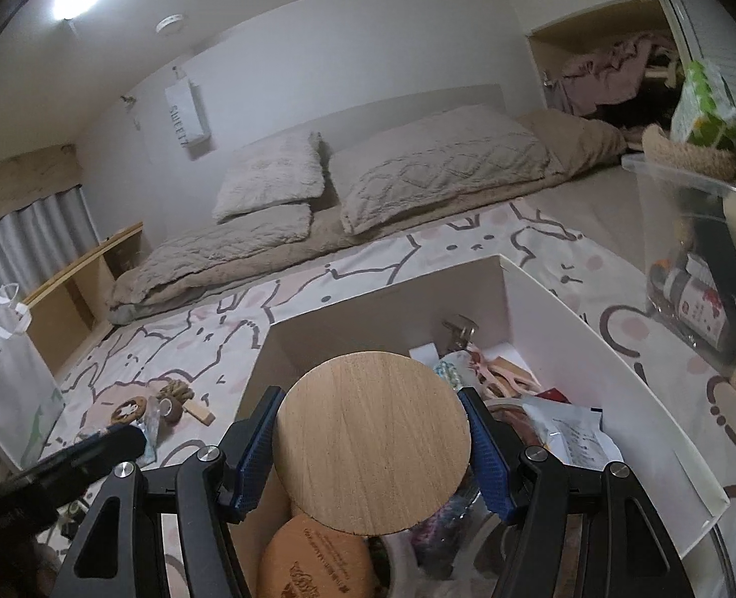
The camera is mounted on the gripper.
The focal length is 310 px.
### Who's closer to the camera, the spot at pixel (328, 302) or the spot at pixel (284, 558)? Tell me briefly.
That would be the spot at pixel (284, 558).

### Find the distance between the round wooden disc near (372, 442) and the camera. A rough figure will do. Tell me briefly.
I'd say 90 millimetres.

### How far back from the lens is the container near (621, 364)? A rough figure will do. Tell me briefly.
132 millimetres.

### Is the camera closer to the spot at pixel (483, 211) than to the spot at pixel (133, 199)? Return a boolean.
true

